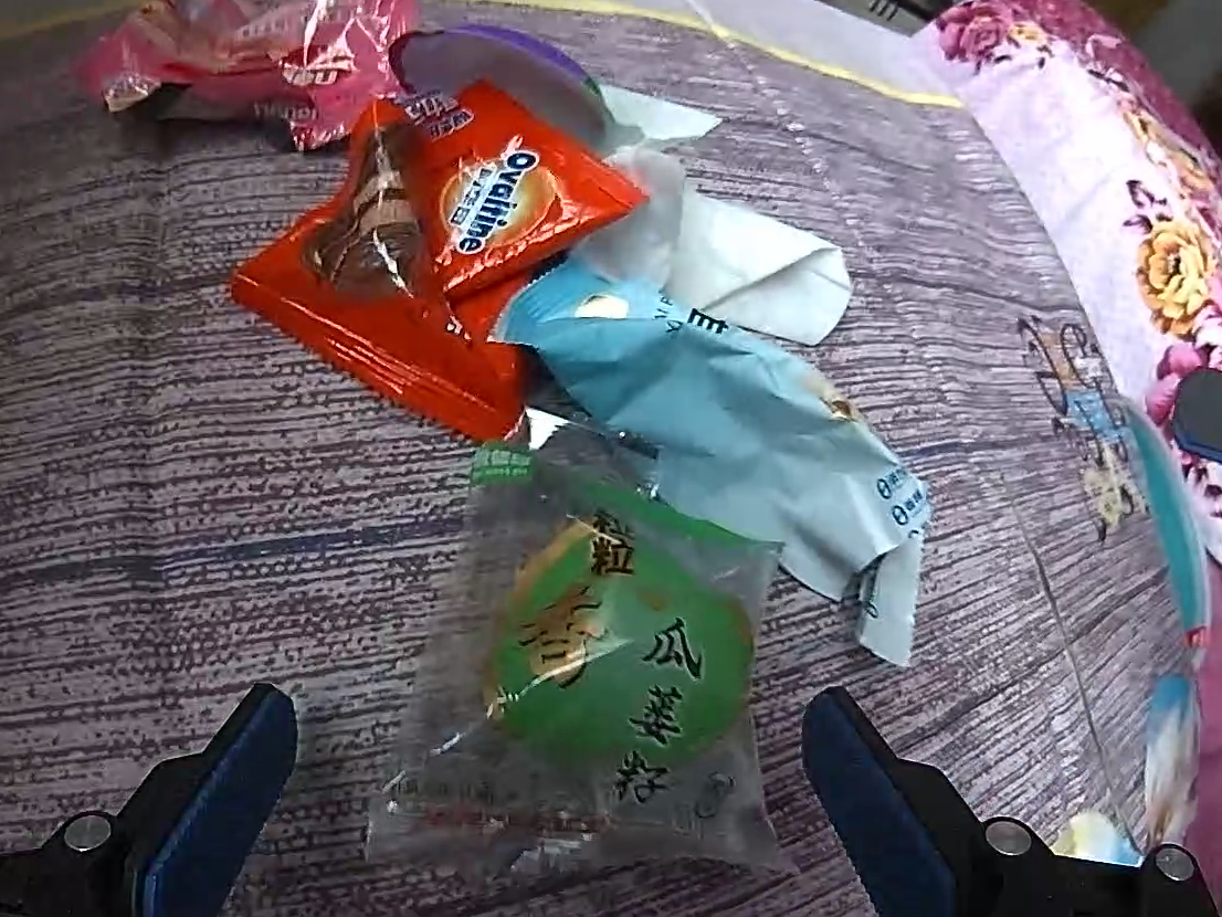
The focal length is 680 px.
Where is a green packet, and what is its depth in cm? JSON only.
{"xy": [578, 720], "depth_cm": 11.6}
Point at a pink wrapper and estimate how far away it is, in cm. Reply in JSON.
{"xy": [308, 62], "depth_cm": 17.3}
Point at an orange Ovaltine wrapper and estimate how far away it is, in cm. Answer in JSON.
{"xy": [345, 282], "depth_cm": 14.7}
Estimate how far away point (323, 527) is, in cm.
14.5
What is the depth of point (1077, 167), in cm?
47.7
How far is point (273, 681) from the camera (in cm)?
13.0
